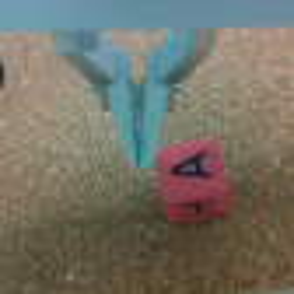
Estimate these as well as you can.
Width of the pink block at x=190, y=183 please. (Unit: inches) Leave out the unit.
1.2
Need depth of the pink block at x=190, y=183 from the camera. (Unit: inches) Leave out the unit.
7.5
